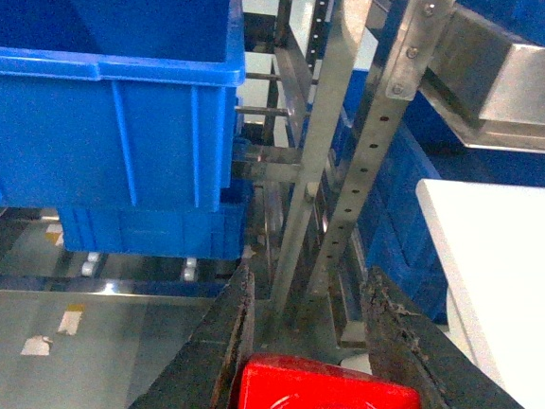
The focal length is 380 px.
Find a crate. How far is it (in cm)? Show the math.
Position in the image: (168, 234)
Edges: (65, 247), (245, 218)
Span in pixels = √((245 - 65)² + (247 - 218)²) = 182 px
Physical span ≈ 43.1 cm
Depth = focal length × physical span / span in pixels = 380 × 43.1 / 182 = 90.0 cm
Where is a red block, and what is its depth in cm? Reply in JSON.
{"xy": [276, 381], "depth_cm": 6.8}
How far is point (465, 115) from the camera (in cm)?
42.1
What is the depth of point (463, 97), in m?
0.396
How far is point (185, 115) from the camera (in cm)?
34.3
